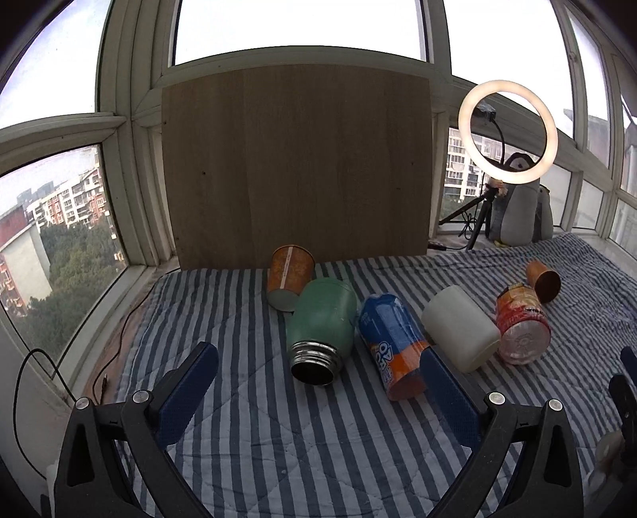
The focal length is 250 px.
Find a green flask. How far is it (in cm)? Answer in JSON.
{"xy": [321, 325], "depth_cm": 25.1}
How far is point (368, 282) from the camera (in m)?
0.429
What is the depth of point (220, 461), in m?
0.169
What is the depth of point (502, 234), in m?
0.551
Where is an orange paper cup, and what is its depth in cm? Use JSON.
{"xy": [288, 282], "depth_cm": 33.4}
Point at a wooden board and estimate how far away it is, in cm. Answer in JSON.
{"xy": [297, 167], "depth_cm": 41.1}
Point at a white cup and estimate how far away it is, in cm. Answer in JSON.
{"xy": [460, 329], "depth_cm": 24.0}
